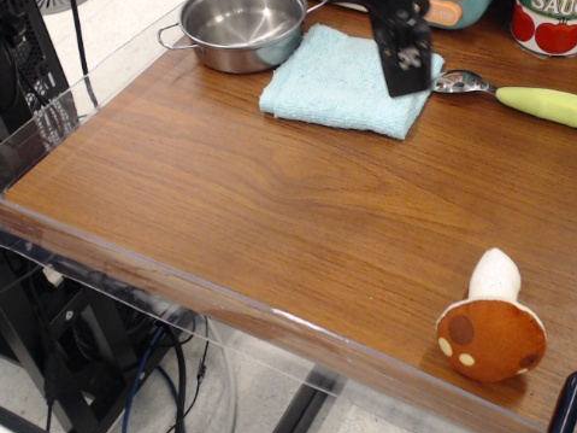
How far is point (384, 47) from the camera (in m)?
0.39
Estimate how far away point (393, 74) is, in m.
0.42
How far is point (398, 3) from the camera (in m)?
0.38
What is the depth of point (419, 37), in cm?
39.0
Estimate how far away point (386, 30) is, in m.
0.39
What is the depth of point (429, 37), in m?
0.39
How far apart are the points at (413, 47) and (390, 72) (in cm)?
2.5
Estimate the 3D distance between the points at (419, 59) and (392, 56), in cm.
1.6
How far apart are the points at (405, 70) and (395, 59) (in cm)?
1.9
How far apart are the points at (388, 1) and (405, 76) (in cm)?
5.0
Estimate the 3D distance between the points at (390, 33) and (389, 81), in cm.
3.1
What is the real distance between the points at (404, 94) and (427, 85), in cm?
1.6
